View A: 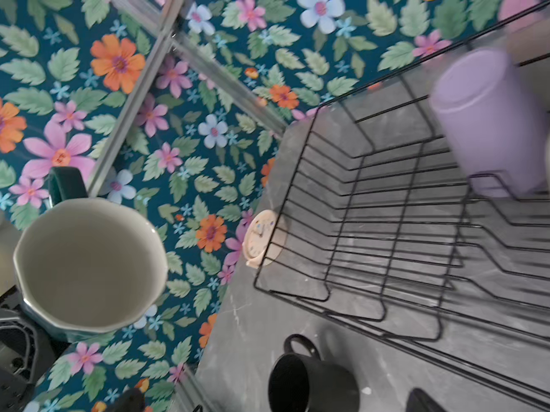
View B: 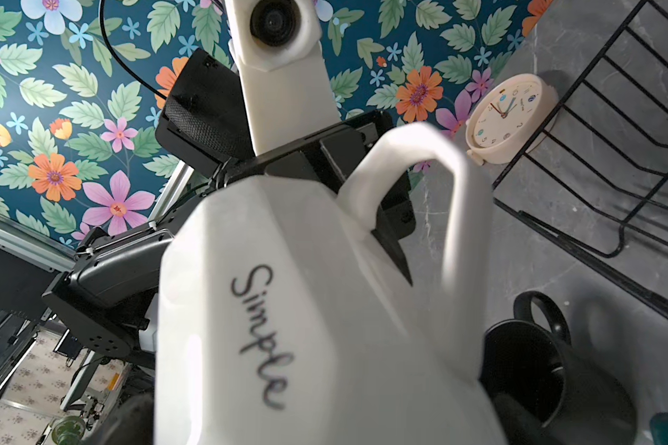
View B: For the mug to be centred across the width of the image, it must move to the left.
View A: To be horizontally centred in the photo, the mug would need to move right.
